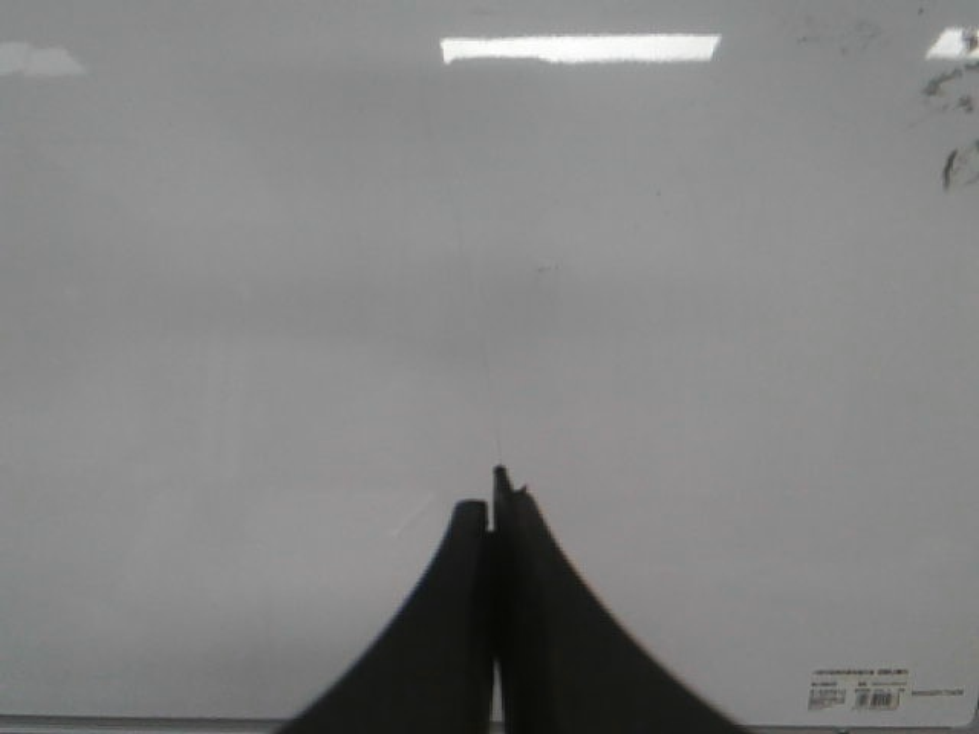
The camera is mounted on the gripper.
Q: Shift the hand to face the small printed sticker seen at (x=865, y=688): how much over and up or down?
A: Roughly 19 cm to the right and 22 cm down.
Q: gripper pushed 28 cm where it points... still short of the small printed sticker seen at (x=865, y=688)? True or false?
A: False.
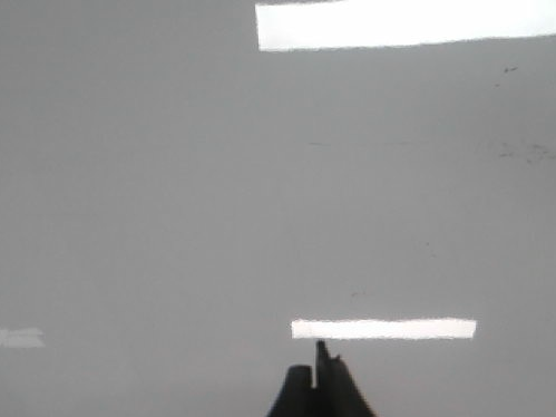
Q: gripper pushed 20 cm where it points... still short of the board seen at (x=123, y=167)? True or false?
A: True.
